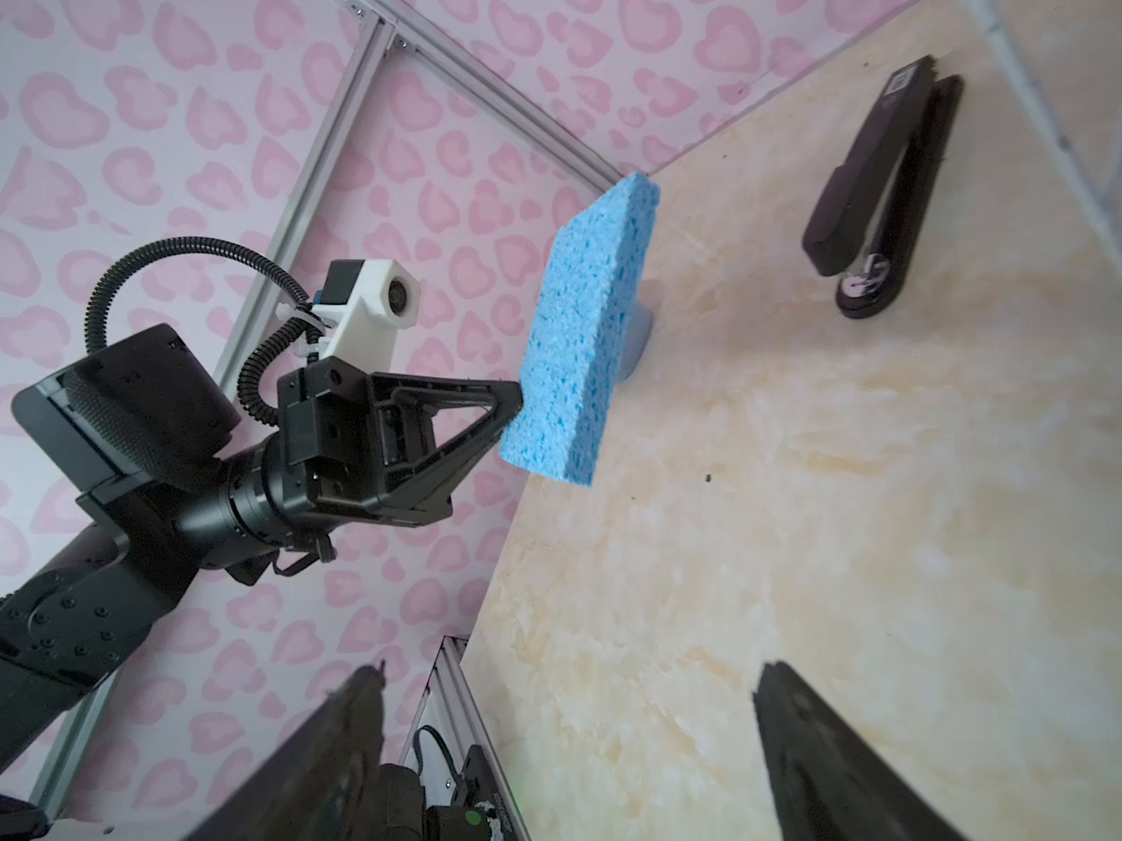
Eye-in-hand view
The width across the black stapler works out to 66 mm.
The distance from the camera to the black stapler is 290 mm.
